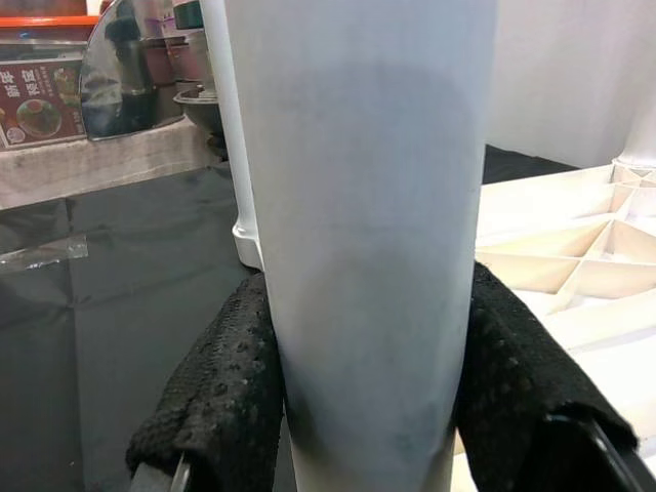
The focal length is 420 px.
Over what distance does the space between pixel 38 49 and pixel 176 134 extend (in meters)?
0.331

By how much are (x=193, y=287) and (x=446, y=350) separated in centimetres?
33.7

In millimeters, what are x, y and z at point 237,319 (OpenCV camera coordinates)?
(-16, 13, 71)

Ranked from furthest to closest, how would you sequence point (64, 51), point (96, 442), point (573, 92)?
point (64, 51) > point (573, 92) > point (96, 442)

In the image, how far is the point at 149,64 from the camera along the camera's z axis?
3.521 feet

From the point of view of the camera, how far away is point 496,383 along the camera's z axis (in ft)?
0.210

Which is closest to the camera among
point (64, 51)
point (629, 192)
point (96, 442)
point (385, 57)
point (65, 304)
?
point (385, 57)

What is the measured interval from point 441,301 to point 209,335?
3.7 centimetres

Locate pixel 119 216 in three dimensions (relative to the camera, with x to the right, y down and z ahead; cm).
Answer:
(-26.8, -3.6, 52.6)

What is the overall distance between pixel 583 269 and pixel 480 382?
295 millimetres

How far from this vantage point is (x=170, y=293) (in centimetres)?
36.4

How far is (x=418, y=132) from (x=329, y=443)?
0.053 metres

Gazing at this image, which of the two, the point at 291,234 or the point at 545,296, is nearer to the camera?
the point at 291,234

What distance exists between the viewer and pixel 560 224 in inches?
15.67

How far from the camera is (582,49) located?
571mm

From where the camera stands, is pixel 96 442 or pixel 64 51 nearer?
pixel 96 442

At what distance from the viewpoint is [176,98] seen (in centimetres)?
91.8

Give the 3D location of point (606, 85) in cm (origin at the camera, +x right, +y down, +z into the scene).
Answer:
(36.9, -21.5, 56.1)

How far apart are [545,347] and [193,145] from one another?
1191mm

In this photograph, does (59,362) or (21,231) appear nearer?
(59,362)

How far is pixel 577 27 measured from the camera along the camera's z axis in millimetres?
567

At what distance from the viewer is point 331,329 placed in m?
0.062

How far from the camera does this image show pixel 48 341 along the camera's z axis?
1.035 feet
